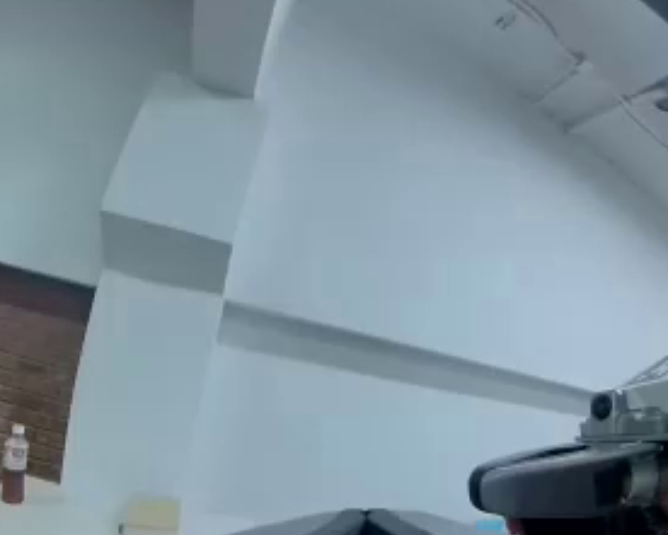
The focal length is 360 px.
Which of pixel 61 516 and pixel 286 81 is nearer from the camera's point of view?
pixel 61 516

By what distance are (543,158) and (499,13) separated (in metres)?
0.690

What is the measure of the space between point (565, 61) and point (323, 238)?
1405 mm

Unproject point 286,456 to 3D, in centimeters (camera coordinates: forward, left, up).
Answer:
(109.1, 16.4, -61.6)

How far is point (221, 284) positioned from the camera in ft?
3.417

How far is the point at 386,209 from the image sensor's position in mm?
1291

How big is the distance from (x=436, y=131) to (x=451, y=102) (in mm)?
197

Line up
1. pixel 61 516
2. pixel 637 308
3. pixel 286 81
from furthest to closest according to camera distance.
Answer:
pixel 637 308
pixel 286 81
pixel 61 516

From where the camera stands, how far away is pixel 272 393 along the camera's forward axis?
3.717ft

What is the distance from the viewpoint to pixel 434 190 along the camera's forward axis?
1.372 metres

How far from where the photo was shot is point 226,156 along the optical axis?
3.351ft

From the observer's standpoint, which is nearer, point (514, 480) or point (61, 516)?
point (514, 480)

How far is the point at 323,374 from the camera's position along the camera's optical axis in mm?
1194

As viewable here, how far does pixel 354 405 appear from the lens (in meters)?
1.195

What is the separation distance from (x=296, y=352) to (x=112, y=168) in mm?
847

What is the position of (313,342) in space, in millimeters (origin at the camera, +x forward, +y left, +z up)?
(1213, 71, -252)

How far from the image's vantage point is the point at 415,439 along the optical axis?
4.011ft

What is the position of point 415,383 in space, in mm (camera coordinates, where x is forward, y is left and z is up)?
(1277, -301, -427)

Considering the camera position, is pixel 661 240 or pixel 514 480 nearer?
pixel 514 480

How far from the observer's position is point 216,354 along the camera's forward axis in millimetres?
1118

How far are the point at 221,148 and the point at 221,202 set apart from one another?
165mm

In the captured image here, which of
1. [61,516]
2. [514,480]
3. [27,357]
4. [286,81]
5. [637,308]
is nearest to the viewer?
[514,480]

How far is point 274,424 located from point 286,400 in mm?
90
